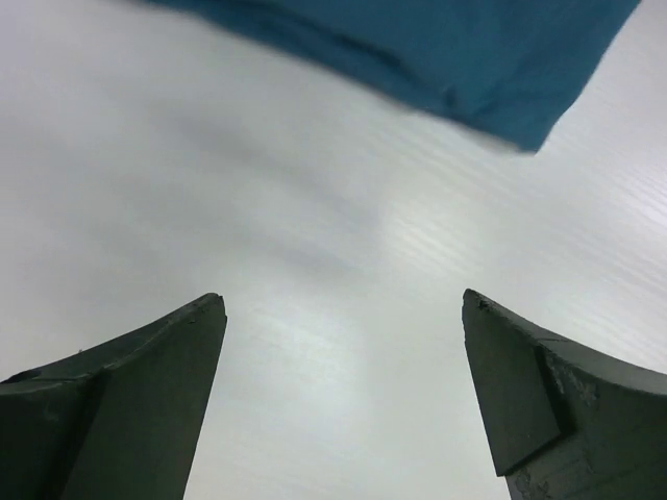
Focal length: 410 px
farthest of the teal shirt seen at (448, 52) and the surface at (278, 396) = The surface at (278, 396).
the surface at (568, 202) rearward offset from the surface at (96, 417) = 0.148m.
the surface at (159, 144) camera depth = 0.193m.
